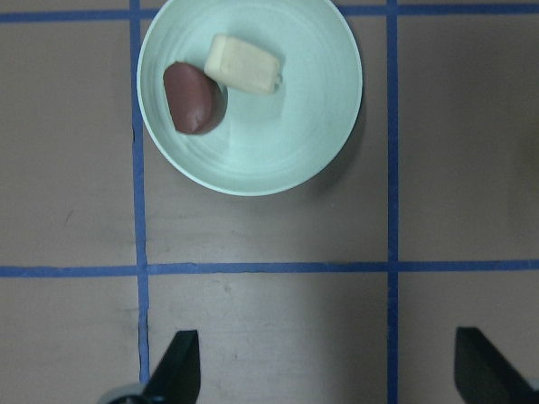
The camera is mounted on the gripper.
Prompt: how far is the round pale green plate @ (298, 141) in front of gripper along the direction its pointing
Response: 243 mm

Prompt: Lateral shift needed to align the end effector with the round pale green plate @ (298, 141)?
Response: Left: 6 mm

